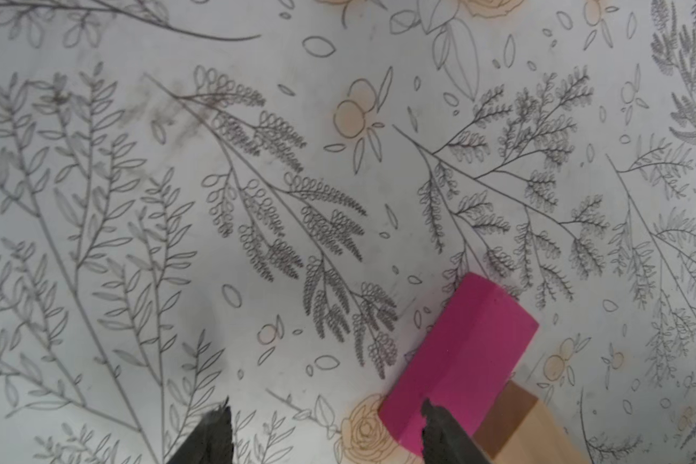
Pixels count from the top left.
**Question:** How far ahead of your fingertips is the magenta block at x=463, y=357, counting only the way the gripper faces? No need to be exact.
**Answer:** about 3 cm

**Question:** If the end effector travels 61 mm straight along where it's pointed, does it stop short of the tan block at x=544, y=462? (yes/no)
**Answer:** no

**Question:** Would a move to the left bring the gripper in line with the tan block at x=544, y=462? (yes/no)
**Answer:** no

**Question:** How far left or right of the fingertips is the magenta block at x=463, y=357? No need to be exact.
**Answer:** 5 cm right

